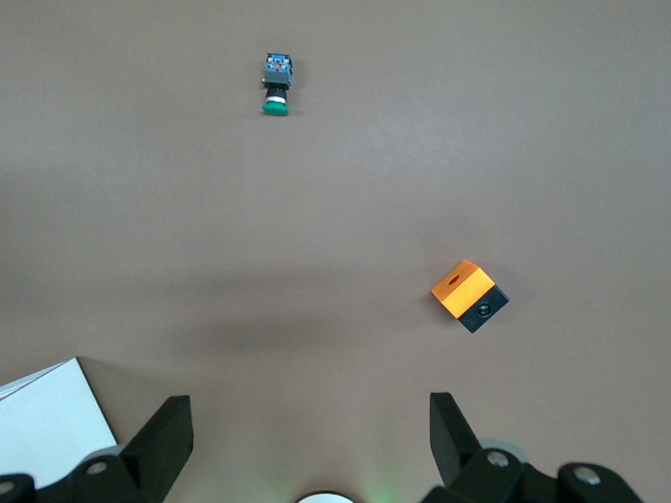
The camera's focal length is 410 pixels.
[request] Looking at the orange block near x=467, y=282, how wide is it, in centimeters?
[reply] approx. 7.1 centimeters
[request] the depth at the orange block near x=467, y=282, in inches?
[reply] approx. 21.8 inches
